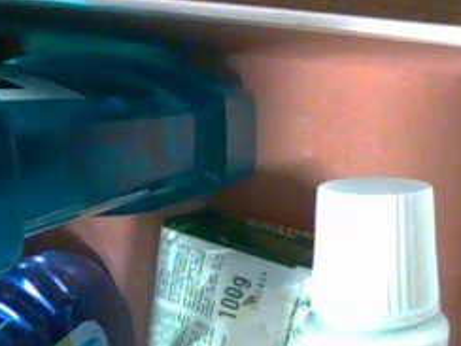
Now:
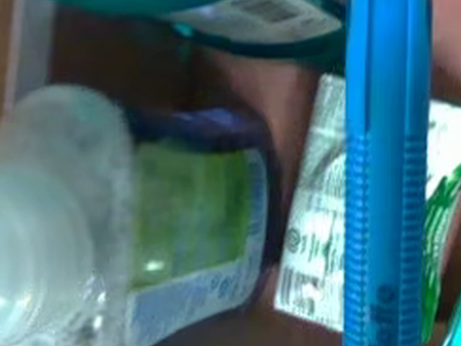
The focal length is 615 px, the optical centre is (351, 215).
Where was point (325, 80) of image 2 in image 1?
[168, 235]
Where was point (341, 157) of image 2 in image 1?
[197, 345]
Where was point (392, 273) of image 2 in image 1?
moved
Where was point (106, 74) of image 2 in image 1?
out of view
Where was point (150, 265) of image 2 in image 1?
out of view
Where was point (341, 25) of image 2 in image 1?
[170, 183]
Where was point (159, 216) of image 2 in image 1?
out of view
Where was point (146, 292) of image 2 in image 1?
out of view
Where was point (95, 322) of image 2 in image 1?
out of view
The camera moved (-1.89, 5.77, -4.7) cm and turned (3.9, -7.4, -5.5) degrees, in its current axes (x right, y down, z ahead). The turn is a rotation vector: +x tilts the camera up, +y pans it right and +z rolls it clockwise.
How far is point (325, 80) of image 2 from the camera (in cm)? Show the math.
Match in image 1: (168, 235)
Lens distortion: small
Without the rotation = (168, 235) rotated by (-3.9, 7.4, 5.5) degrees = (248, 262)
Parallax in y = 262 - 80 = 182 px
Pixels from centre = 262 - 215 = 47 px
Depth = (focal length × move down - pixels from centre × move ahead) / parallax = (615 × 5.77 - 47 × (-4.7)) / 182 = (3548.55 - (-220.9)) / 182 = 3769.45 / 182 = 20.7 cm
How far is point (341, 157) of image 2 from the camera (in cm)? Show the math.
Match in image 1: (197, 345)
Lens distortion: small
Without the rotation = (197, 345) rotated by (-3.9, 7.4, 5.5) degrees = (264, 374)
Parallax in y = 374 - 157 = 217 px
Pixels from centre = 374 - 215 = 159 px
Depth = (focal length × move down - pixels from centre × move ahead) / parallax = (615 × 5.77 - 159 × (-4.7)) / 217 = (3548.55 - (-747.3)) / 217 = 4295.85 / 217 = 19.8 cm
